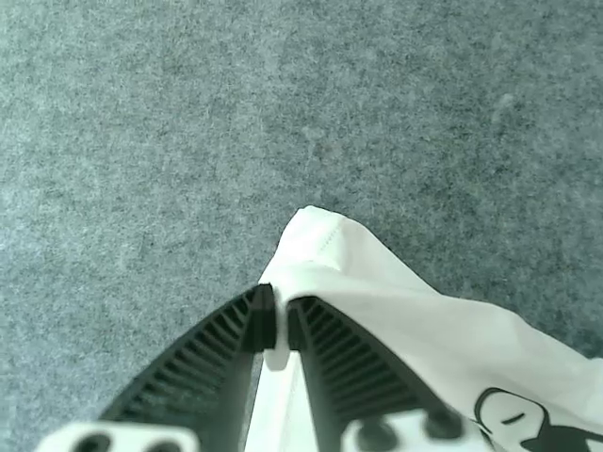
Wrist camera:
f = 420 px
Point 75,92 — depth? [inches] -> Somewhere near 9.2 in.
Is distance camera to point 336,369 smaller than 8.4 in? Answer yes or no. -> yes
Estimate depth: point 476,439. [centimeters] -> Close to 7.2 cm.
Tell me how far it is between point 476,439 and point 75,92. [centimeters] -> About 24.6 cm.
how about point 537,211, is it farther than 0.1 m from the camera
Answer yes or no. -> yes
